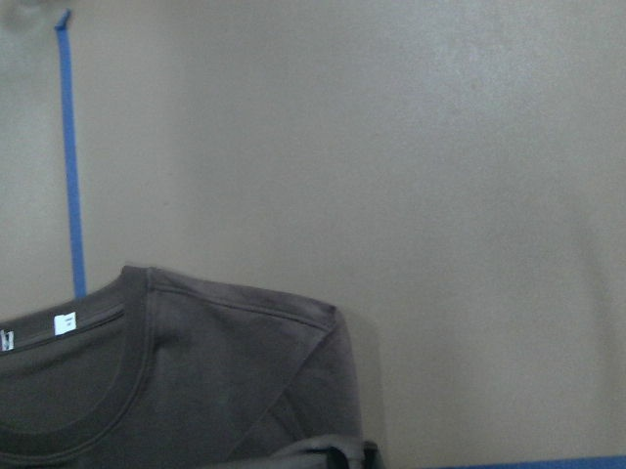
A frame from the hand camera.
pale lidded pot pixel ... Not visible.
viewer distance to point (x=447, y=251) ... 0.265 meters.
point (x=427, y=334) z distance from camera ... 0.262 meters.
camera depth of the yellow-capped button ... Yellow-capped button not found.
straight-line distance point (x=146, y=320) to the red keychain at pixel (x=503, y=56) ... Red keychain not visible.
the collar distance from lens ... 0.305 meters.
